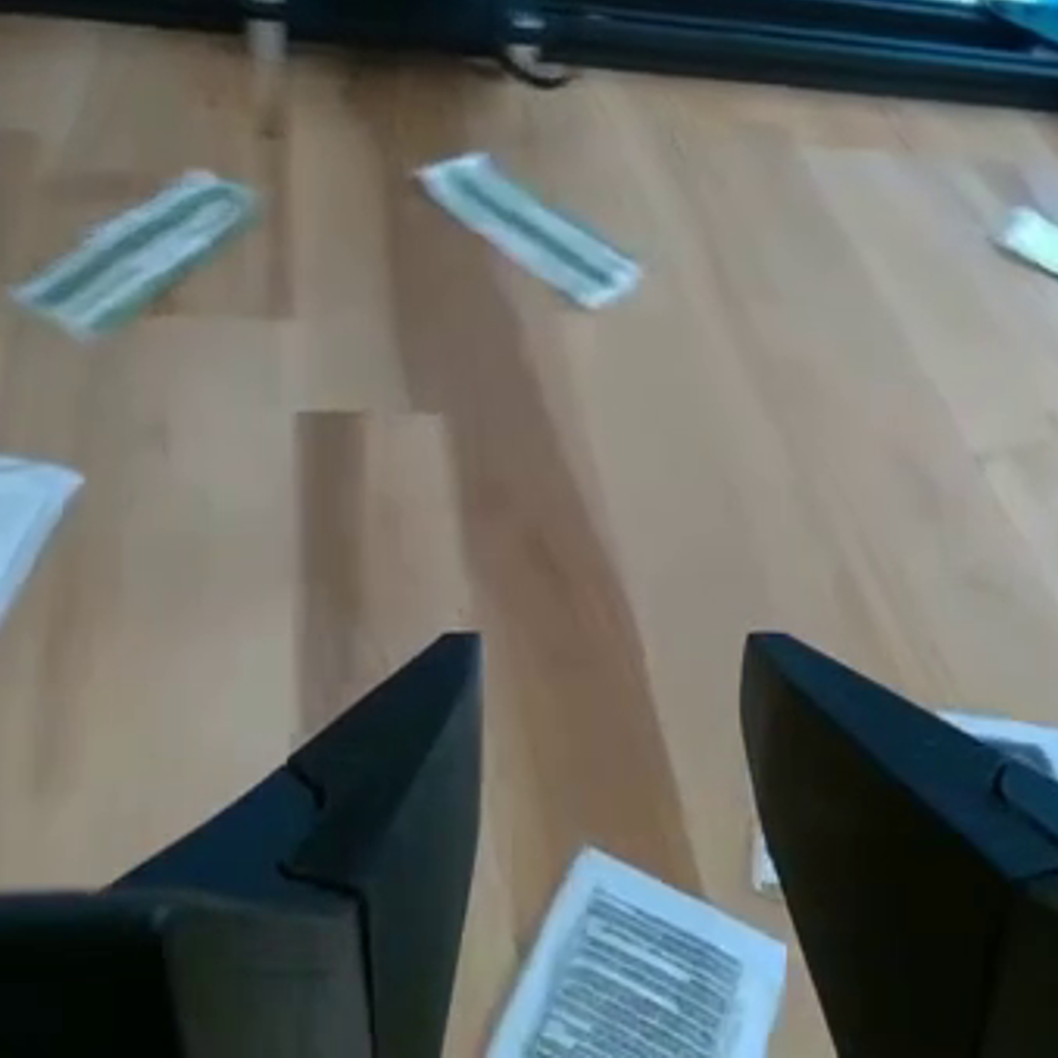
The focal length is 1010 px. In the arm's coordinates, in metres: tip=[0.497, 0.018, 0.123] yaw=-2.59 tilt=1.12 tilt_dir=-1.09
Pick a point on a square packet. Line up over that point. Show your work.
Square packet: pixel (616, 956)
Where the gripper would land: (495, 1020)
Gap right in the image ~ 0.025 m
Gap up in the image ~ 0.014 m
Image right, in the arm's axes = (cos(yaw), sin(yaw)) = (cos(-2.59), sin(-2.59)) = (-0.852, -0.524)
Image up, in the arm's axes = (-sin(yaw), cos(yaw)) = (0.524, -0.852)
Move = gap right * image right + gap up * image up = 0.025 * (-0.852, -0.524) + 0.014 * (0.524, -0.852) = (-0.014, -0.025) m
Goal = tip + move = (0.497, 0.018) + (-0.014, -0.025) = (0.483, -0.007) m
Length of the move = sqrt((-0.014)**2 + (-0.025)**2) = 0.029 m
Lined up before moving (within 0.02 m)? 0.029 >= 0.02, so no
